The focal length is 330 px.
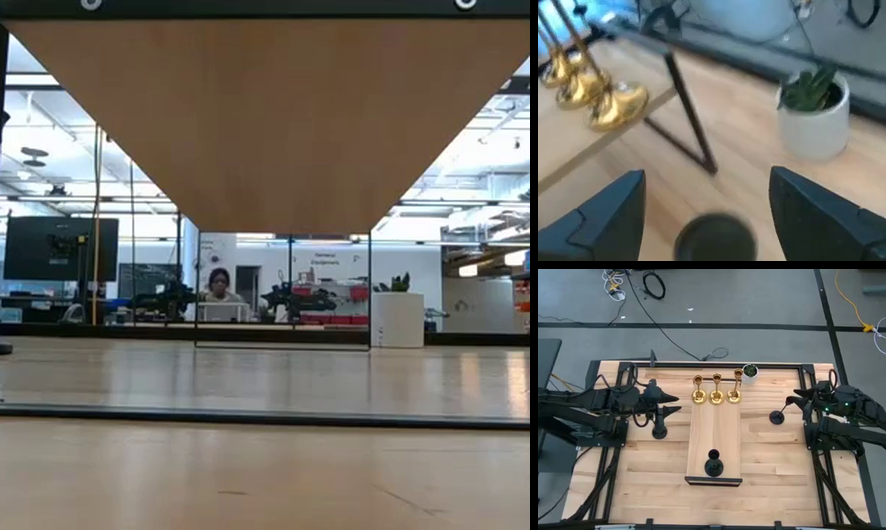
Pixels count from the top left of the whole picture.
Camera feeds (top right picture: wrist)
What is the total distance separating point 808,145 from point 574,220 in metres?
0.344

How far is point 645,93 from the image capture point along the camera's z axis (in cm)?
31.2

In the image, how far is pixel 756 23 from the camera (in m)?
2.474

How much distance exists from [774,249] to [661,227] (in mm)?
129

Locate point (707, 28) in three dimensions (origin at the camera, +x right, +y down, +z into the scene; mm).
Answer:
(-46, -827, 2639)

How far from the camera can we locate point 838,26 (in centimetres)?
213.2

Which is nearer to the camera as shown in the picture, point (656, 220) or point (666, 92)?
point (666, 92)

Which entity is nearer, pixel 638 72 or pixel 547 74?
pixel 638 72

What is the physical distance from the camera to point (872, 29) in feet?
6.608

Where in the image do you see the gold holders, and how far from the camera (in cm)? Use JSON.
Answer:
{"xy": [617, 107], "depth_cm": 29.6}

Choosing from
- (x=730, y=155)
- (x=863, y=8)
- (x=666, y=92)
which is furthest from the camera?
(x=863, y=8)

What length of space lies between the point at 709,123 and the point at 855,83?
1.457 meters

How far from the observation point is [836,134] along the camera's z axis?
0.372 metres

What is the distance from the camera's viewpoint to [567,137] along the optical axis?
0.305 metres

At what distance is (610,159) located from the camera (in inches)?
19.07

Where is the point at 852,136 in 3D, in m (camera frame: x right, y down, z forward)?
(0.168, 0.007, 0.409)

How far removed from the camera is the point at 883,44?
1891mm

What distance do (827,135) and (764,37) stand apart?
2039 millimetres
